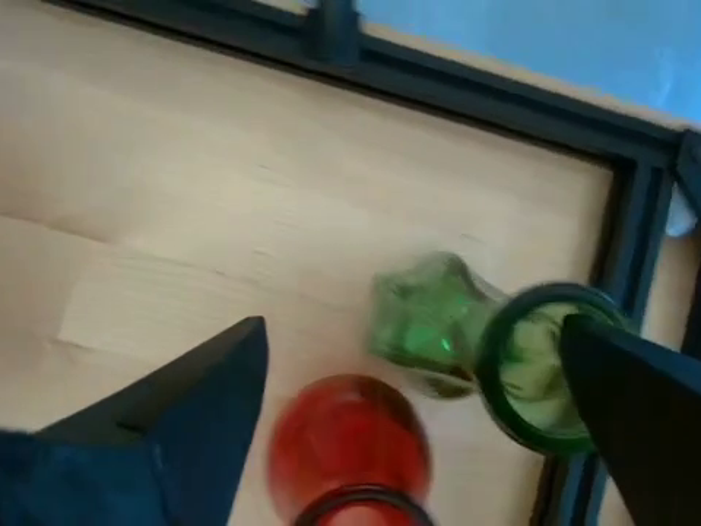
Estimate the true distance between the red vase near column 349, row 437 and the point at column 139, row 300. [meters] I'd say 0.119 meters.
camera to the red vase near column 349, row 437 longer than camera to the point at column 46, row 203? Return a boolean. false
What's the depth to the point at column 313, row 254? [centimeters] Depth: 22.3 centimeters.
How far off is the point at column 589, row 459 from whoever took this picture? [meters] It's about 0.213 meters away.
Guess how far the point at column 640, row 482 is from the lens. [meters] Looks like 0.079 meters.
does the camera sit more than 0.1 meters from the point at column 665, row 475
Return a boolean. false
